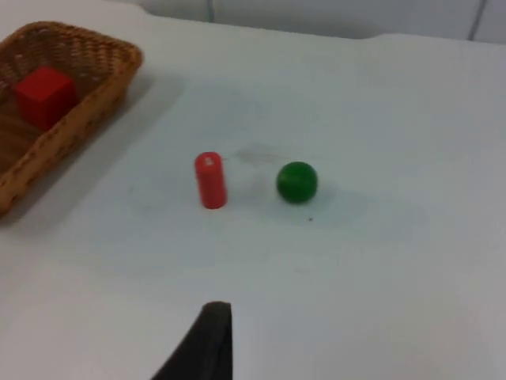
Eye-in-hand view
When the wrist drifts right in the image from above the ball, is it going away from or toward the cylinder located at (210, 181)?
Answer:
Away from.
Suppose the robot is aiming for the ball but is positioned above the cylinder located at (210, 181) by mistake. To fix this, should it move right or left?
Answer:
Right.
